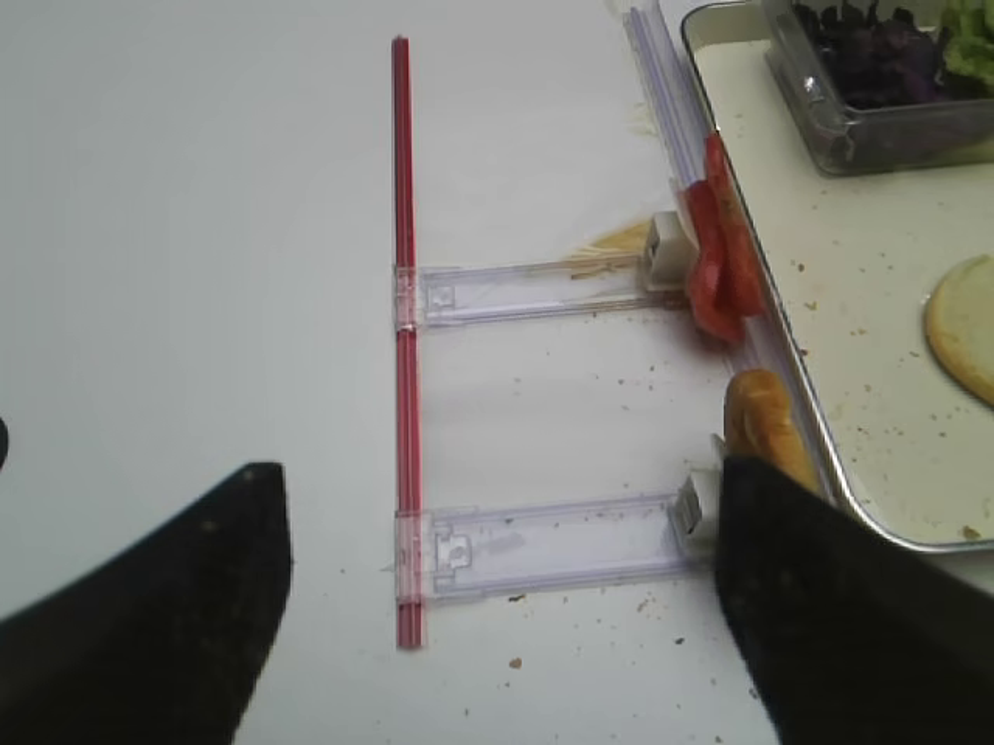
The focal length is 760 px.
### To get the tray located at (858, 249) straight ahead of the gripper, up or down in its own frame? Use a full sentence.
In the tool frame, the vertical direction toward the tray located at (858, 249) is down.

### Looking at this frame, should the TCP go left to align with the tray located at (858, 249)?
No

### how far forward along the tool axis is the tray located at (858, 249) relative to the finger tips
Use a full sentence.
The forward offset of the tray located at (858, 249) from the gripper's fingertips along the approach axis is 29.5 centimetres.

